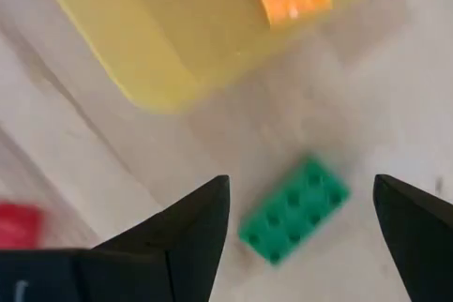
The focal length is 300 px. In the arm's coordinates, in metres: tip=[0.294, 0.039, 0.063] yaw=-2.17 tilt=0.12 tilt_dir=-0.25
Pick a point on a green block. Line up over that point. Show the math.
Green block: at (310, 193)
Going straight down, the gripper lands at: (294, 140)
Offset right in the image ≈ 0.009 m
Offset up in the image ≈ -0.027 m
Image right, in the arm's axes = (cos(yaw), sin(yaw)) = (cos(-2.17), sin(-2.17)) = (-0.564, -0.826)
Image up, in the arm's axes = (-sin(yaw), cos(yaw)) = (0.826, -0.564)
Move = offset right × image right + offset up × image up = 0.009 × (-0.564, -0.826) + (-0.027) × (0.826, -0.564) = (-0.027, 0.008) m
Target = tip + move = (0.294, 0.039) + (-0.027, 0.008) = (0.267, 0.047) m
Distance to move = √((-0.027)² + 0.008²) = 0.028 m
Lined up already (within 0.02 m)? 0.028 ≥ 0.02, so no
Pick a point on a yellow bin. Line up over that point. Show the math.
Yellow bin: at (169, 19)
Going straight down, the gripper lands at: (294, 140)
Offset right in the image ≈ -0.067 m
Offset up in the image ≈ 0.064 m
Image right, in the arm's axes = (cos(yaw), sin(yaw)) = (cos(-2.17), sin(-2.17)) = (-0.564, -0.826)
Image up, in the arm's axes = (-sin(yaw), cos(yaw)) = (0.826, -0.564)
Move = offset right × image right + offset up × image up = -0.067 × (-0.564, -0.826) + 0.064 × (0.826, -0.564) = (0.091, 0.019) m
Target = tip + move = (0.294, 0.039) + (0.091, 0.019) = (0.385, 0.058) m
Distance to move = √(0.091² + 0.019²) = 0.093 m
Lined up already (within 0.02 m)? 0.093 ≥ 0.02, so no
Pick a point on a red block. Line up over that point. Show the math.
Red block: at (8, 226)
Going straight down, the gripper lands at: (294, 140)
Offset right in the image ≈ -0.162 m
Offset up in the image ≈ -0.048 m
Image right, in the arm's axes = (cos(yaw), sin(yaw)) = (cos(-2.17), sin(-2.17)) = (-0.564, -0.826)
Image up, in the arm's axes = (-sin(yaw), cos(yaw)) = (0.826, -0.564)
Move = offset right × image right + offset up × image up = -0.162 × (-0.564, -0.826) + (-0.048) × (0.826, -0.564) = (0.052, 0.161) m
Target = tip + move = (0.294, 0.039) + (0.052, 0.161) = (0.346, 0.200) m
Distance to move = √(0.052² + 0.161²) = 0.169 m
Lined up already (within 0.02 m)? 0.169 ≥ 0.02, so no
